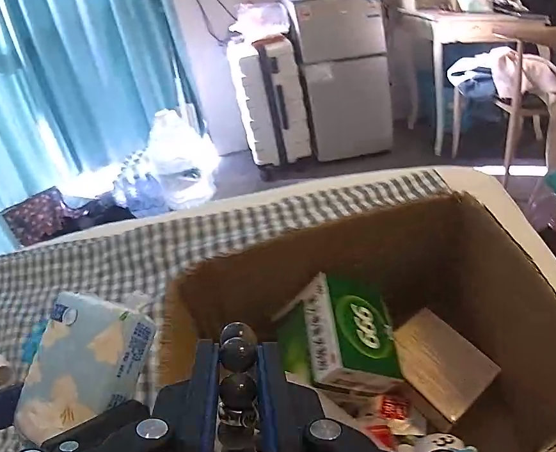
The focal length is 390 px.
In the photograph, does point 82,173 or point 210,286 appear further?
point 82,173

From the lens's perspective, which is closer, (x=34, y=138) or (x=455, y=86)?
(x=455, y=86)

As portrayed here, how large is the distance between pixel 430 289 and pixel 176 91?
197.0cm

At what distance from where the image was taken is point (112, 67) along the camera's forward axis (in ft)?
6.283

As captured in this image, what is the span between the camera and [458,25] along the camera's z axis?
4.878 ft

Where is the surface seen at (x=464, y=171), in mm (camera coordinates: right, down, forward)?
(315, -94, 610)

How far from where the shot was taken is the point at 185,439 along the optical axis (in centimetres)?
7.5

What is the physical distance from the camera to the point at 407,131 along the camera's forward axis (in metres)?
2.064

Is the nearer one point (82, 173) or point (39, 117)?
point (39, 117)

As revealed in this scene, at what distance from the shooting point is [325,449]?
0.229ft

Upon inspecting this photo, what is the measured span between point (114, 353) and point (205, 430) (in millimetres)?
79

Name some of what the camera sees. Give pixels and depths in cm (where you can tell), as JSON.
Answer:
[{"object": "green carton", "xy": [345, 333], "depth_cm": 29.2}, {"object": "dark bead bracelet", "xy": [237, 378]}, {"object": "suitcase", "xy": [269, 102], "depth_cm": 168.7}, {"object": "small fridge", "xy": [339, 70], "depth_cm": 164.2}, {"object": "brown flat box", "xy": [444, 365], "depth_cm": 31.6}]

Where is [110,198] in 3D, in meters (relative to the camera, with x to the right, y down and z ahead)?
(-0.833, -0.148, 1.853)

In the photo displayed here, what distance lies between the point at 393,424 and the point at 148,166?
1.693m

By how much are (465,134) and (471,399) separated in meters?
1.865

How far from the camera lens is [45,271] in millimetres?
551

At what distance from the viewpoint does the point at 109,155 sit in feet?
7.261

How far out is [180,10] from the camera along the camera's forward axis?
5.736 ft
